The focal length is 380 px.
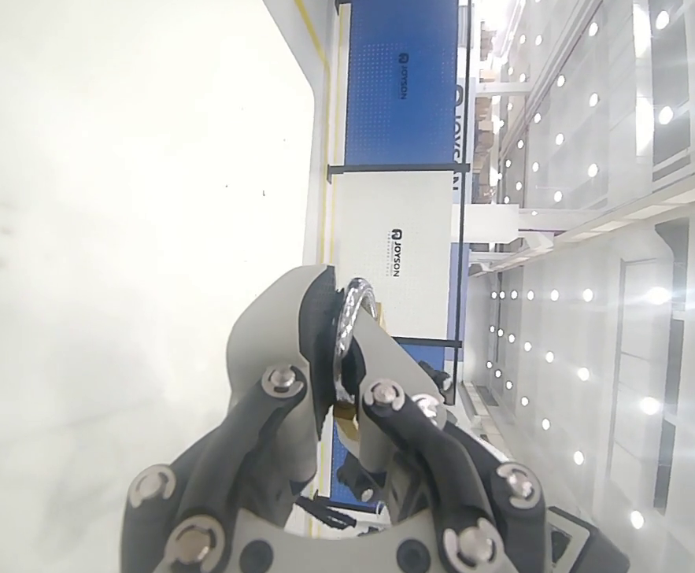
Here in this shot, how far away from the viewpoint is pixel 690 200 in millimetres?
3446

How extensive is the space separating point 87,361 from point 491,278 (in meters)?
7.320

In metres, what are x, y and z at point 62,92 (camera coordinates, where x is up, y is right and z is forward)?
(0.119, -0.174, 0.223)

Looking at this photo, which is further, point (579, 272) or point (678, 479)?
point (579, 272)

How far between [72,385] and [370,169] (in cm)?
331.0

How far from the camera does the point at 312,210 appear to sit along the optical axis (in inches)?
123.20

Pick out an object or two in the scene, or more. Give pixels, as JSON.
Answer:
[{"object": "shackle", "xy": [352, 314]}]

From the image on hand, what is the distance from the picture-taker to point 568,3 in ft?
15.492

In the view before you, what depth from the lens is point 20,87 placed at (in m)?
0.196

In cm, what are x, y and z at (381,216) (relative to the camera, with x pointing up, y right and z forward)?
(60.7, 29.7, 333.0)

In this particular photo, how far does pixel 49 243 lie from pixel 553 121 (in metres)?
6.871

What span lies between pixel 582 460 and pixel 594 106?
464.1 centimetres

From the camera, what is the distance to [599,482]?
177.70 inches

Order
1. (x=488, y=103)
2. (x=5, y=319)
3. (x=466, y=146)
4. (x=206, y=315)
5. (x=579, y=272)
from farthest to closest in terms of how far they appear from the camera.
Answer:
(x=488, y=103) > (x=579, y=272) > (x=466, y=146) > (x=206, y=315) > (x=5, y=319)

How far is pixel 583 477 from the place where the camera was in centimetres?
484.8

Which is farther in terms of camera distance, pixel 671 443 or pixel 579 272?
pixel 579 272

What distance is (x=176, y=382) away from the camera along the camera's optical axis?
35.7 cm

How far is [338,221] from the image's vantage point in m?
3.418
